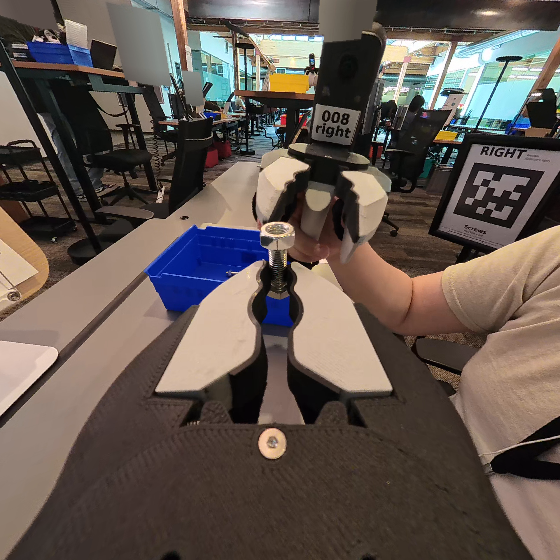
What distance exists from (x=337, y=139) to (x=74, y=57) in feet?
7.99

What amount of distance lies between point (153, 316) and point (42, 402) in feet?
0.62

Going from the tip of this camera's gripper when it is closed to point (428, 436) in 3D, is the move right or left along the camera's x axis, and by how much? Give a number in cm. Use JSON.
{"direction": "right", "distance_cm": 3.5}

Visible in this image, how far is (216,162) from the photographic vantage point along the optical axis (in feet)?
15.03

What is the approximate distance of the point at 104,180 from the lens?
3479mm

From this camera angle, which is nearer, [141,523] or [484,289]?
[141,523]

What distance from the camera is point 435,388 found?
6.4cm

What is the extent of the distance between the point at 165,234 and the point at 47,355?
459mm

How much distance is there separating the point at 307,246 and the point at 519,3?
24.782 ft

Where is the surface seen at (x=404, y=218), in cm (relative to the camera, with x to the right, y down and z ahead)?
(151.7, -74.7, 285.9)

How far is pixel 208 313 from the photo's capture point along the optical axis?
90mm

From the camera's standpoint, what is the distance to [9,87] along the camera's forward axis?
3.54m

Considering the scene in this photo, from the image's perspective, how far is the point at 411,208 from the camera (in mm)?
3159

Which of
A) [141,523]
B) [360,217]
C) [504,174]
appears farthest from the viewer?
[504,174]

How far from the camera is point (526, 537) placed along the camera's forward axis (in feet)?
0.73

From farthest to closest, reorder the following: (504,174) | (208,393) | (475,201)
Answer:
1. (475,201)
2. (504,174)
3. (208,393)

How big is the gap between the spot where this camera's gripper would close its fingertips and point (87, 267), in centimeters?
65.5

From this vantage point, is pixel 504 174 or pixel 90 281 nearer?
pixel 90 281

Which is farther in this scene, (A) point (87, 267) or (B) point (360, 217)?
(A) point (87, 267)

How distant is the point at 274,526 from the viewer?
0.04 meters

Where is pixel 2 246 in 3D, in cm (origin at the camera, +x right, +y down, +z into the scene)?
(-35.9, -4.3, 30.4)

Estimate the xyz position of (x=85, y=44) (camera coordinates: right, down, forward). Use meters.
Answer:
(-1.361, -1.649, 1.643)

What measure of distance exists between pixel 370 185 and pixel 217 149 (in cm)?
563.3

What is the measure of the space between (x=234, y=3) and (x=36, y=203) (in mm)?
5274

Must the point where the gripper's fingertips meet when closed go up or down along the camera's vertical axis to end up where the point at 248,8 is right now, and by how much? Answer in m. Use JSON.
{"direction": "up", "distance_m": 5.311}

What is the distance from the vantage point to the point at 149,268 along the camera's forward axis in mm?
422

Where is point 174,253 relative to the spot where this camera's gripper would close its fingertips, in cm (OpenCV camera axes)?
(-22.5, -4.7, 35.7)
